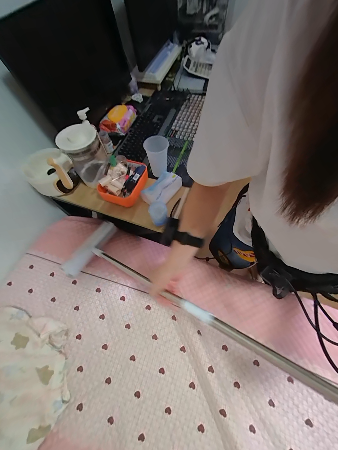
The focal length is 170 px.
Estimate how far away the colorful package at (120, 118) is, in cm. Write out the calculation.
Opposite edges: (101, 120), (135, 120)
Real size ≈ 15.5 cm
Size in the image = 135 - 101 = 34 px
Depth = focal length · real size / size in the image = 170 · 15.5 / 34 = 77.5 cm
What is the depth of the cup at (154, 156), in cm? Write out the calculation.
Opposite edges: (153, 135), (165, 171)
Real size ≈ 14.3 cm
Size in the image = √((165 - 153)² + (171 - 135)²) = 38 px
Depth = focal length · real size / size in the image = 170 · 14.3 / 38 = 64.0 cm
